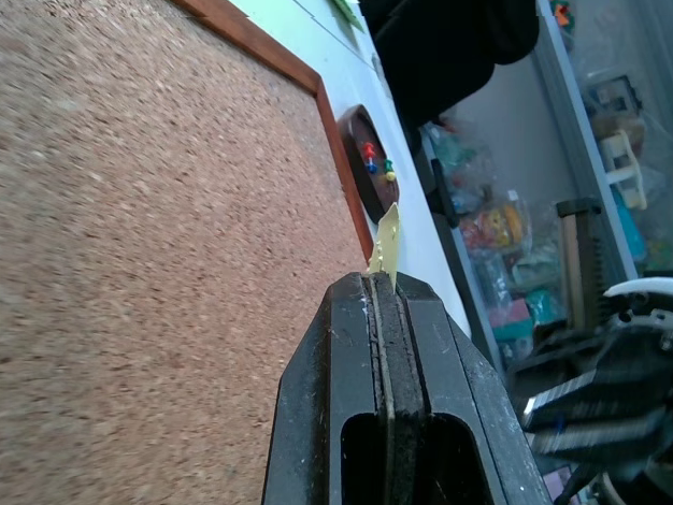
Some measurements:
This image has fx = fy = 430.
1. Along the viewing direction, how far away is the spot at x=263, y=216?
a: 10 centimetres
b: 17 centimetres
b: 17 centimetres
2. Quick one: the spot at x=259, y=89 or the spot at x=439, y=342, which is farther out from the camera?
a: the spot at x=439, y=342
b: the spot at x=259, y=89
b: the spot at x=259, y=89
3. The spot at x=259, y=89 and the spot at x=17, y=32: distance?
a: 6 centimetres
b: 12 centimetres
b: 12 centimetres
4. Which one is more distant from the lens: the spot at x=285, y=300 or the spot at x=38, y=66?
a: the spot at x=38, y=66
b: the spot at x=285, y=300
b: the spot at x=285, y=300
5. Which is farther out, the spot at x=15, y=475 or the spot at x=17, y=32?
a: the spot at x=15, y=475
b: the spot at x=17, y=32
b: the spot at x=17, y=32
